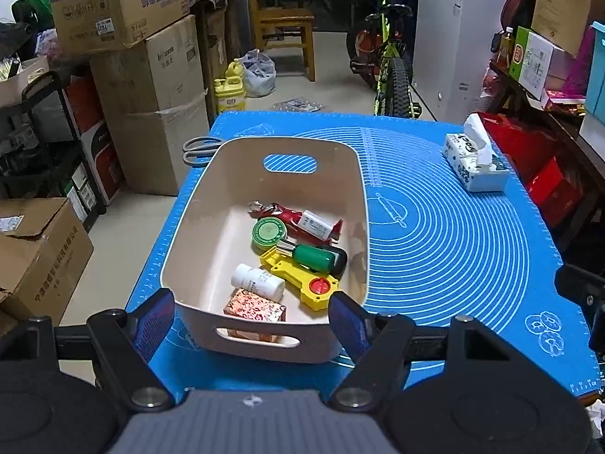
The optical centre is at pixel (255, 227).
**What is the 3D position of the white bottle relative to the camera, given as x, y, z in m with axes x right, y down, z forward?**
0.004, 0.081, 0.419

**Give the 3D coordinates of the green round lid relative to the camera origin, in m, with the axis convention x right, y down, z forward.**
0.021, 0.025, 0.498

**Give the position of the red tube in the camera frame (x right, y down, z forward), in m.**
0.061, 0.008, 0.518

